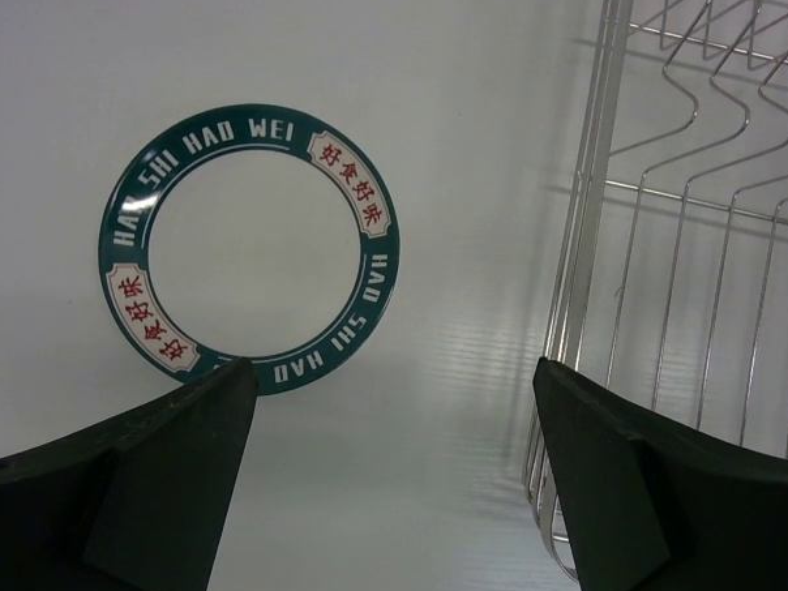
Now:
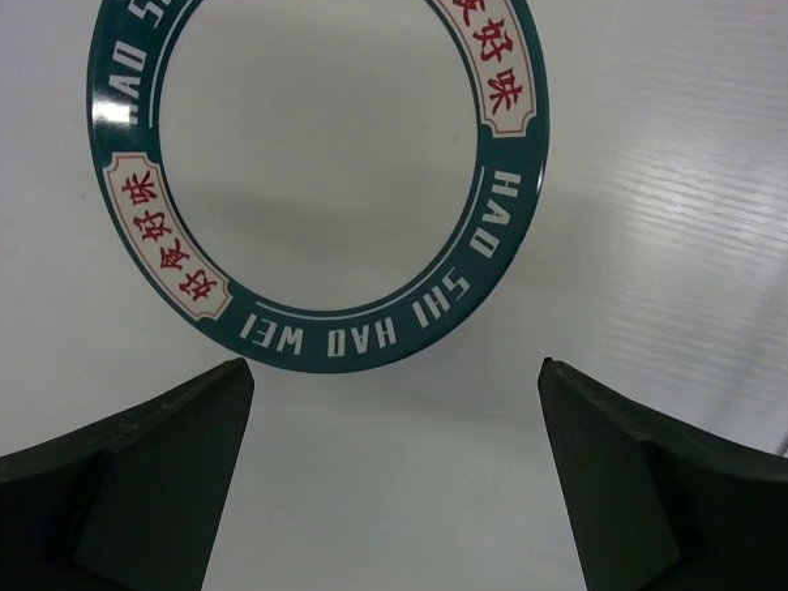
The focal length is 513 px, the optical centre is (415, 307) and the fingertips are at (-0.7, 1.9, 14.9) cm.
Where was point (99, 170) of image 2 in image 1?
[103, 274]
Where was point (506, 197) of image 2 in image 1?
[380, 267]
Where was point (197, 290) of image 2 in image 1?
[173, 352]
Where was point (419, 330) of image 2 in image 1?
[337, 353]
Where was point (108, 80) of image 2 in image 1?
[117, 218]
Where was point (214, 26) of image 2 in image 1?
[192, 188]
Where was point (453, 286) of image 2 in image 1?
[356, 323]
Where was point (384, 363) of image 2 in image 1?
[316, 378]
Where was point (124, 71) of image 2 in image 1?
[129, 213]
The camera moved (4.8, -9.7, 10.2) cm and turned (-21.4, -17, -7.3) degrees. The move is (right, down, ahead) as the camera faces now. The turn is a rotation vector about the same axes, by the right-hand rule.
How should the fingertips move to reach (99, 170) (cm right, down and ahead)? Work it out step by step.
Match in image 1: (103, 274)
Lens distortion: small
Without the rotation = (103, 274) rotated by (21.4, 17, 7.3) degrees = (282, 53)
Disparity in x = 282 − 99 = 183 px
Pixels from centre = 282 − 415 = -133 px
Depth = (focal length × move right − pixels from centre × move ahead) ÷ disparity = (513 × 4.8 − (-133) × 10.2) ÷ 183 = (2462.4 − (-1356.6)) ÷ 183 = 3819 ÷ 183 = 20.9 cm
Right of the camera ≈ -13.0 cm
Down from the camera ≈ -5.7 cm
From the fingertips = (right, down, depth) − fingertips = (-13.0, -5.7, 20.9) − (-0.7, 1.9, 14.9) = (-12.3, -7.6, 6.0) cm
If I closed now, would that point be between the fingertips? no
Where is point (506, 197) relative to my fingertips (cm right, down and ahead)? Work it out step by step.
Match in image 1: (380, 267)
Lens distortion: small
Without the rotation = (380, 267) rotated by (21.4, 17, 7.3) degrees = (560, 59)
Disparity in y = 59 − 197 = -138 px
Pixels from centre = 59 − 307 = -248 px
Depth = (focal length × move down − pixels from centre × move ahead) ÷ disparity = (513 × (-9.7) − (-248) × 10.2) ÷ (-138) = (-4976.1 − (-2529.6)) ÷ (-138) = -2446.5 ÷ (-138) = 17.7 cm
Right of the camera = (x − centre x) × depth ÷ focal length = (506 − 415) × 17.7 ÷ 513 = 3.1 cm
Down from the camera = (y − centre y) × depth ÷ focal length = (197 − 307) × 17.7 ÷ 513 = -3.8 cm
From the fingertips = (right, down, depth) − fingertips = (3.1, -3.8, 17.7) − (-0.7, 1.9, 14.9) = (3.8, -5.7, 2.8) cm
If I closed now, would that point be between the fingertips? no
